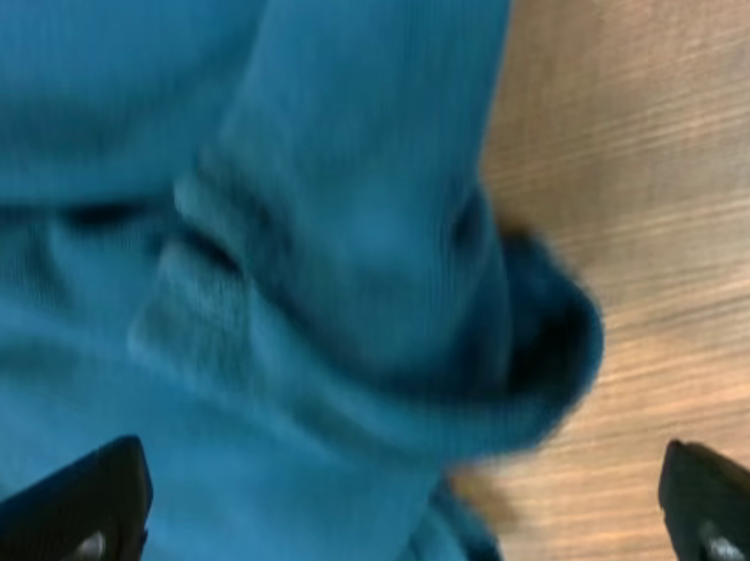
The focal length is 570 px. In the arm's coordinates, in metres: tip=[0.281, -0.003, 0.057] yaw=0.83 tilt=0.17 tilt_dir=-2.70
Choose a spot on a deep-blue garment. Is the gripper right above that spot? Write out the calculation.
Deep-blue garment: at (185, 259)
Going straight down, the gripper lands at: (442, 358)
Offset right in the image ≈ -0.062 m
Offset up in the image ≈ 0.016 m
Image right, in the arm's axes = (cos(yaw), sin(yaw)) = (cos(0.83), sin(0.83)) = (0.675, 0.738)
Image up, in the arm's axes = (-sin(yaw), cos(yaw)) = (-0.738, 0.675)
Move = offset right * image right + offset up * image up = -0.062 * (0.675, 0.738) + 0.016 * (-0.738, 0.675) = (-0.054, -0.035) m
Goal = tip + move = (0.281, -0.003) + (-0.054, -0.035) = (0.227, -0.038) m
Length of the move = sqrt((-0.054)^2 + (-0.035)^2) = 0.064 m
Lined up (within 0.02 m)? 0.064 >= 0.02, so no
